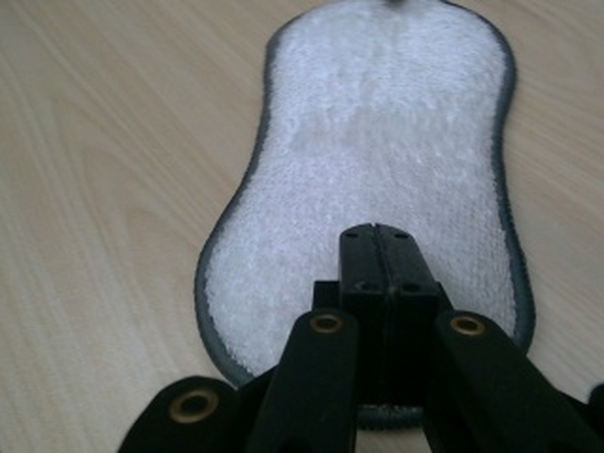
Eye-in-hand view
Operator: How far does the camera sit from the surface at <8, 136>?
(a) 405 mm
(b) 280 mm
(c) 134 mm
(d) 194 mm
Robot: (d) 194 mm
Operator: Guess how far the surface at <314, 53> is from the lens.
(a) 177 mm
(b) 91 mm
(c) 342 mm
Robot: (a) 177 mm
Operator: i need the depth for the surface at <323, 63>
(a) 92 mm
(b) 173 mm
Robot: (b) 173 mm
Operator: Estimate how far from the lens the surface at <559, 259> is.
(a) 88 mm
(b) 245 mm
(c) 123 mm
(d) 174 mm
Robot: (c) 123 mm
Operator: please estimate depth for the surface at <63, 429>
(a) 73 mm
(b) 129 mm
Robot: (b) 129 mm
Operator: distance camera the surface at <80, 270>
(a) 154 mm
(b) 91 mm
Robot: (a) 154 mm
Operator: distance camera the surface at <291, 344>
(a) 65 mm
(b) 118 mm
(c) 36 mm
Robot: (a) 65 mm
